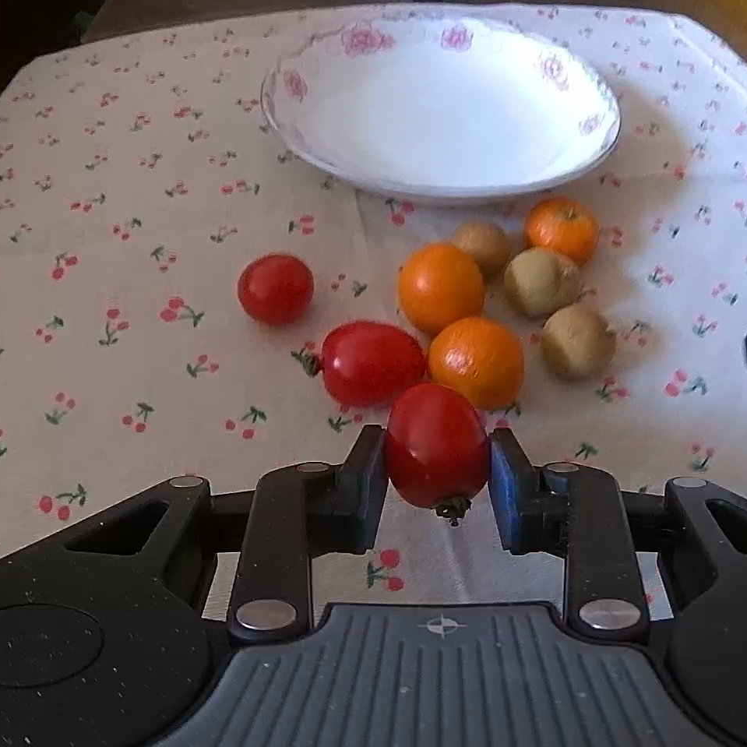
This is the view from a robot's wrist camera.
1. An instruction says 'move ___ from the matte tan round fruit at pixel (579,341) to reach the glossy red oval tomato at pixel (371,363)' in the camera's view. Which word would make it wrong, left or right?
right
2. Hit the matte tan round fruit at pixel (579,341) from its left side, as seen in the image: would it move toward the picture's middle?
no
